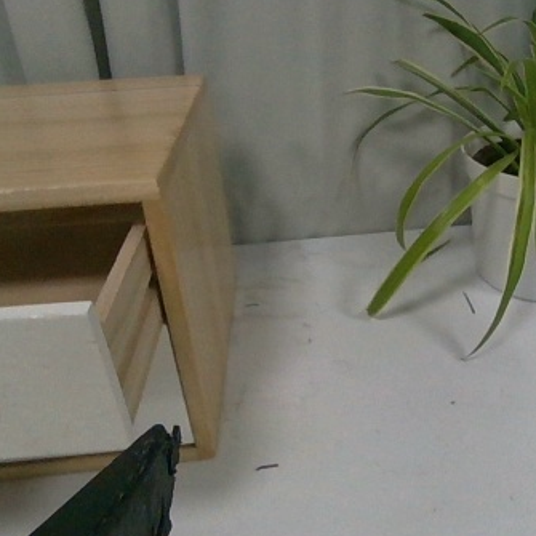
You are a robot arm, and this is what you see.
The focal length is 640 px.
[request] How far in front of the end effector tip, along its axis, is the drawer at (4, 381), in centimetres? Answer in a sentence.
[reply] The forward distance from the fingertips along the approach axis to the drawer at (4, 381) is 14.3 cm.
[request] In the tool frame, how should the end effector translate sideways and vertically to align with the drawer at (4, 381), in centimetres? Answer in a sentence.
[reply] In the tool frame, pointing the fingers straight at the drawer at (4, 381) calls for a shift of 16.3 cm left and 10.6 cm down.
